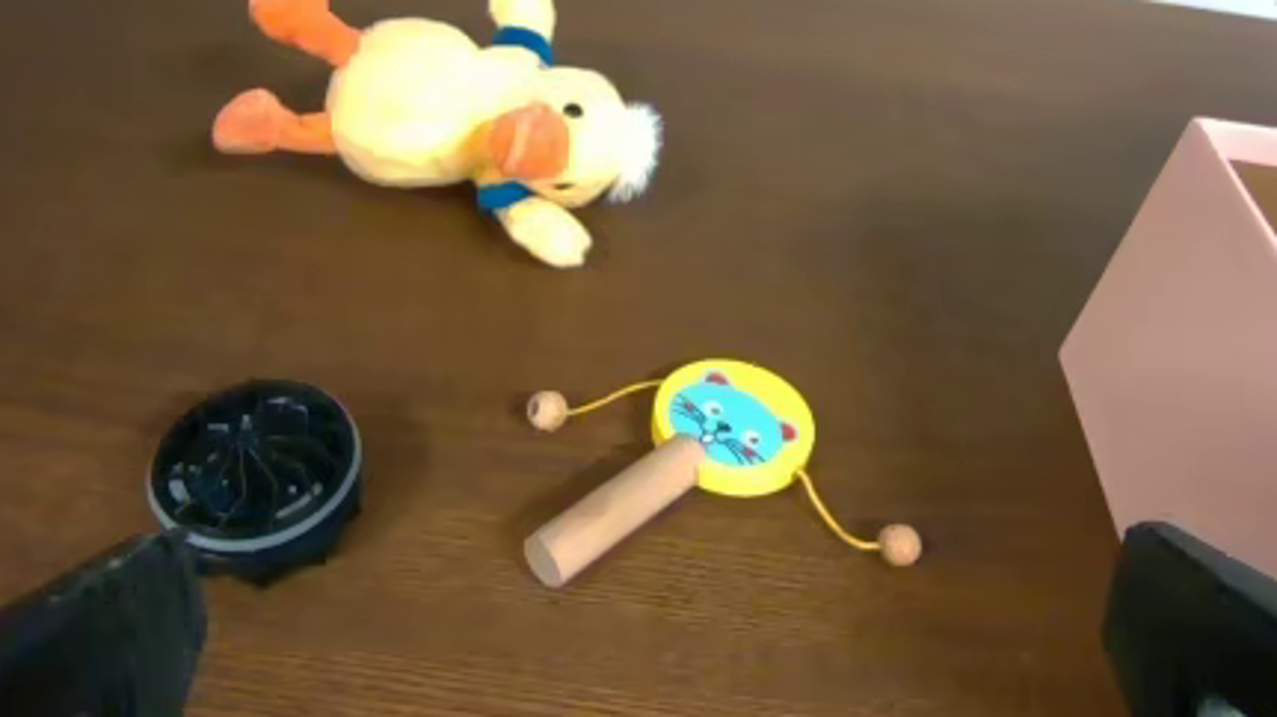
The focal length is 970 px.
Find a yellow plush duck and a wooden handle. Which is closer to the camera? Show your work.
Yellow plush duck: pixel (451, 114), depth ≈ 33.7 cm
Wooden handle: pixel (594, 522), depth ≈ 25.1 cm
Compare the depths: 25.1 < 33.7
Closer: wooden handle
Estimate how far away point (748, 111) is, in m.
0.446
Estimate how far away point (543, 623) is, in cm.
24.4
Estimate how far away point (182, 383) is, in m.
0.287
